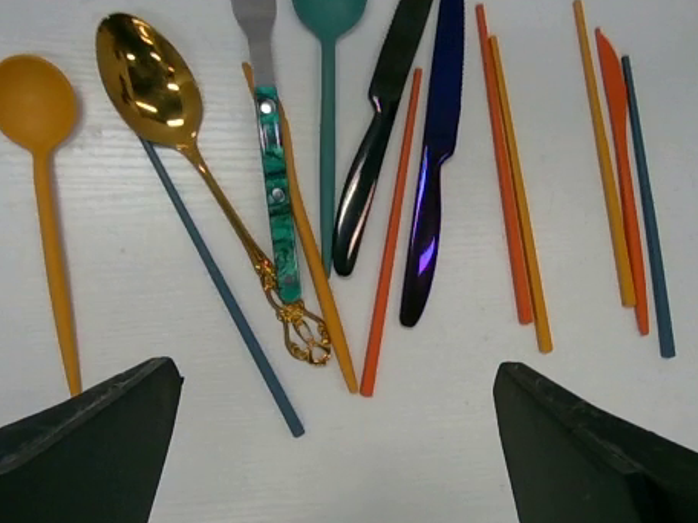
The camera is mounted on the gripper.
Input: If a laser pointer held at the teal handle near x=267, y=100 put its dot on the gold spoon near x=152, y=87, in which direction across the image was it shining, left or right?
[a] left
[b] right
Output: a
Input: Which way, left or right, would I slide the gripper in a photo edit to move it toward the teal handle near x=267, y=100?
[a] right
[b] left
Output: b
